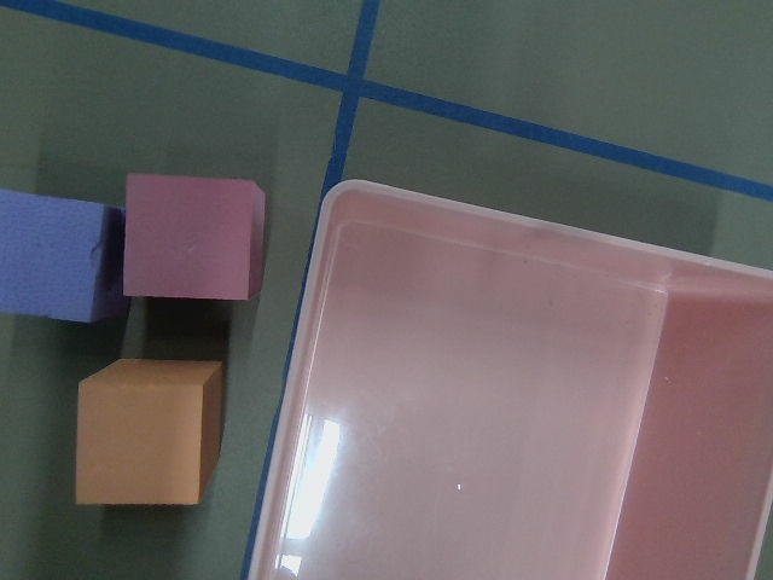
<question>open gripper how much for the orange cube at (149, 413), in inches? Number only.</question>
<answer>3</answer>
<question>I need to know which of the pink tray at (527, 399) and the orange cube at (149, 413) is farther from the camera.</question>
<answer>pink tray</answer>
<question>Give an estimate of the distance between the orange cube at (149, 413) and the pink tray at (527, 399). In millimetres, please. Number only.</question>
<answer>225</answer>
